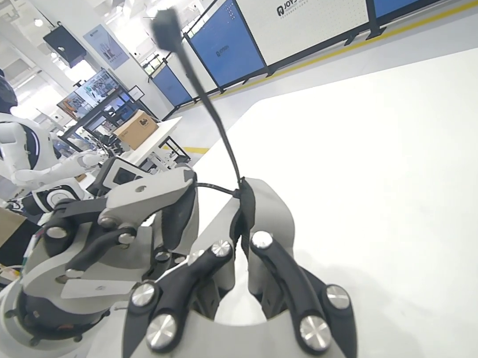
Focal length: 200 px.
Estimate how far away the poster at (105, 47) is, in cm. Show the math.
True span ≈ 31.6 cm
Endpoints: (99, 54), (114, 39)
Span in pixels = √((114 - 99)² + (54 - 39)²) = 21 px
Distance from the camera = focal length × true span / span in pixels = 200 × 31.6 / 21 = 301.0 cm
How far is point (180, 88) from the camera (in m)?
3.760
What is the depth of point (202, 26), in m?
2.590
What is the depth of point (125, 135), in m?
1.293
